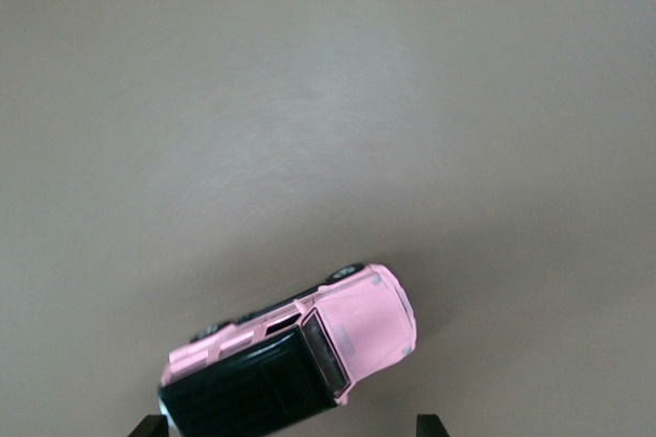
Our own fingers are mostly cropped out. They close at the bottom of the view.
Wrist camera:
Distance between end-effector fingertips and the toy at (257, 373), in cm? 2.8 cm
